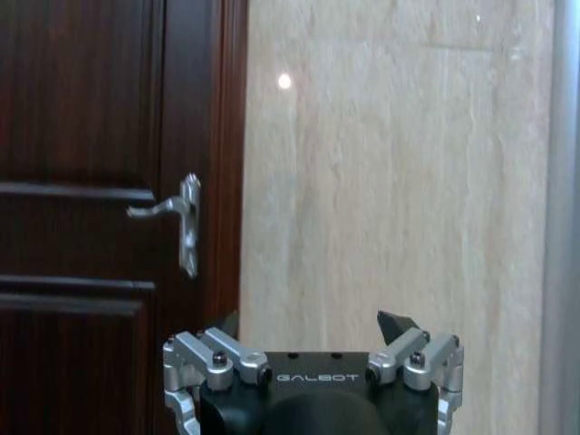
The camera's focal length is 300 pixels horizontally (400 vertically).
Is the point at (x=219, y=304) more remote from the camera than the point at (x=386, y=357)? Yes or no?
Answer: yes
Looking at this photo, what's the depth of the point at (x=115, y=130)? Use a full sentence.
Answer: Seen from the camera, the point at (x=115, y=130) lies at a depth of 58.6 cm.
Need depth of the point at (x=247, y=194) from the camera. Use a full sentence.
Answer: The camera is separated from the point at (x=247, y=194) by 49.4 cm.
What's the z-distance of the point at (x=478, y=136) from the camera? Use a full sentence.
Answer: The distance from the camera to the point at (x=478, y=136) comes out to 48.8 cm.
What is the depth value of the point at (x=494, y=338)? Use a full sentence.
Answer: The range from the camera to the point at (x=494, y=338) is 48.7 cm.
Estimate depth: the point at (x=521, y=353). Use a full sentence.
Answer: The camera is separated from the point at (x=521, y=353) by 48.6 cm.
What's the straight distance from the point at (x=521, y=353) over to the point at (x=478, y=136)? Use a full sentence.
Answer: The distance of the point at (x=521, y=353) from the point at (x=478, y=136) is about 28.1 cm.
